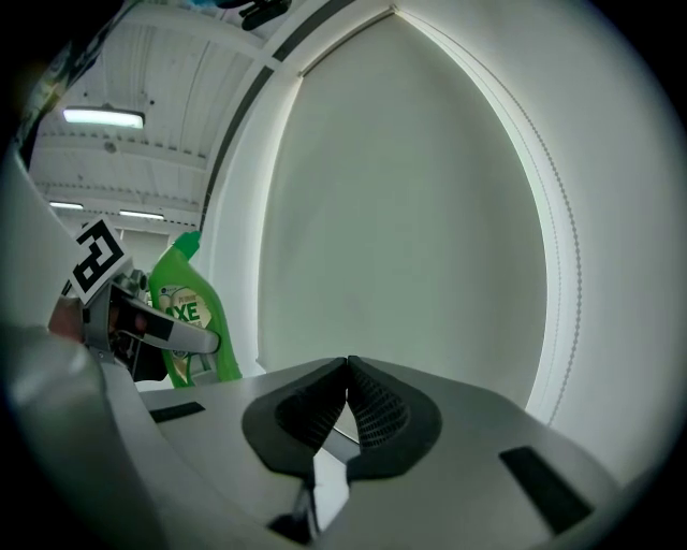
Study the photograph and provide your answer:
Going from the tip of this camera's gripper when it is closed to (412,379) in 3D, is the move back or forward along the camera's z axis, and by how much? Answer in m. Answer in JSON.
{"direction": "back", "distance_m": 0.036}

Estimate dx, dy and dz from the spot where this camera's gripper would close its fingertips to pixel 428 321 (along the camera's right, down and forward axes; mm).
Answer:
(130, 14, 114)

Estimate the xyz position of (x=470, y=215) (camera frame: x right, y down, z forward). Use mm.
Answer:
(177, -86, 189)

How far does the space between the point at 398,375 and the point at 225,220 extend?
79.8 cm

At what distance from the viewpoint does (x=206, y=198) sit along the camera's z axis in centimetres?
269.2

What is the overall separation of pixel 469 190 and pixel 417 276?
154mm

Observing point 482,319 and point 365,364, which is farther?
point 482,319

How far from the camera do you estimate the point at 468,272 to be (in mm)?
190

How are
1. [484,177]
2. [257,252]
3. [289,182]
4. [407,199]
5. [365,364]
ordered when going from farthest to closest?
[257,252]
[289,182]
[407,199]
[484,177]
[365,364]

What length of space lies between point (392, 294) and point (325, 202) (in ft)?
0.943

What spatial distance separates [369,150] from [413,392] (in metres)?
0.420

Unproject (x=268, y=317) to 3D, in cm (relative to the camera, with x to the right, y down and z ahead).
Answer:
(-28.9, 15.6, 57.1)

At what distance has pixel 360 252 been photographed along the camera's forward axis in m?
0.312

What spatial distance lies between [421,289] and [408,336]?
0.254 feet

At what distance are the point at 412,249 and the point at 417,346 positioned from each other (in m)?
0.151

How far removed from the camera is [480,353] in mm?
168

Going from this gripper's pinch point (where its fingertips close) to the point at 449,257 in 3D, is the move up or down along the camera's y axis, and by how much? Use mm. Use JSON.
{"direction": "up", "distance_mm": 80}

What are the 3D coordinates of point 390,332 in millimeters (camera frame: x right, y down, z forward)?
(75, 94, 259)

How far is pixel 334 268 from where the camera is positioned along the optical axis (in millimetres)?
356

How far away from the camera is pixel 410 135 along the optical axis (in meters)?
0.249

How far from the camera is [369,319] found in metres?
0.287

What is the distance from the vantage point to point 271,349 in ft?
1.824

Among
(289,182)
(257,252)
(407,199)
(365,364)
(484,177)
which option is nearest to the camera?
(365,364)

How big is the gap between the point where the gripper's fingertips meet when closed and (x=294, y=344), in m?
0.394

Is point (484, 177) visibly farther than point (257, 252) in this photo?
No

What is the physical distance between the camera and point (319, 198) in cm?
41.5

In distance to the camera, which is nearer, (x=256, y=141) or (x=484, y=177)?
(x=484, y=177)
